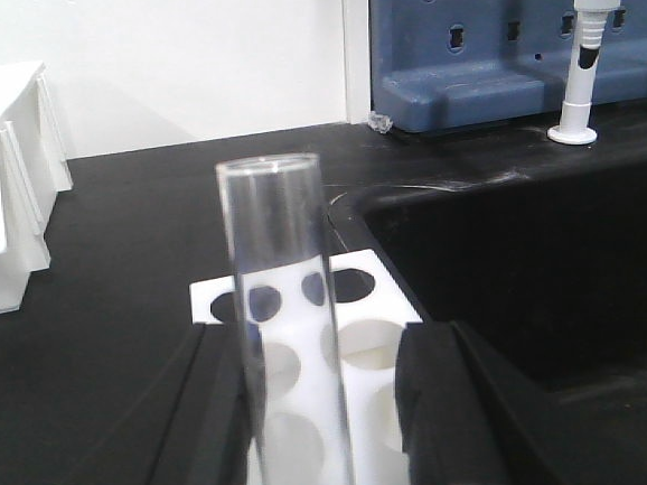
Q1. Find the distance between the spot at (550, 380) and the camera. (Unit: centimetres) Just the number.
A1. 65.0

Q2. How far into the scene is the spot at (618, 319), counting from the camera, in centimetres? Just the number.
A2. 62.6

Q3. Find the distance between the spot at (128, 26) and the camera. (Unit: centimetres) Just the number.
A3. 53.4

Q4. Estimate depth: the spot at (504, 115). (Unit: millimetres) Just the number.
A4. 554

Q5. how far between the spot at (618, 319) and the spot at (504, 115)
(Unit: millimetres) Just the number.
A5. 269

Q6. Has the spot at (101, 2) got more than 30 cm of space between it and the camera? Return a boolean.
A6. True

